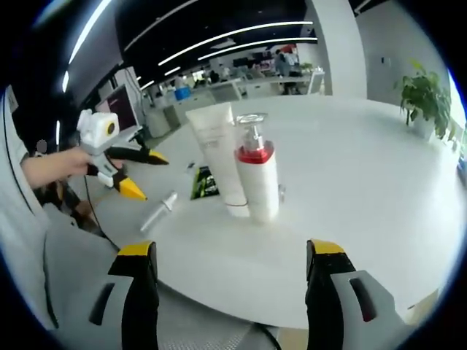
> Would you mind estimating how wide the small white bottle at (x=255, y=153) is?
4.7 centimeters, roughly.
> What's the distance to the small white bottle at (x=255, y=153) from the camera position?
That's 17.2 centimeters.
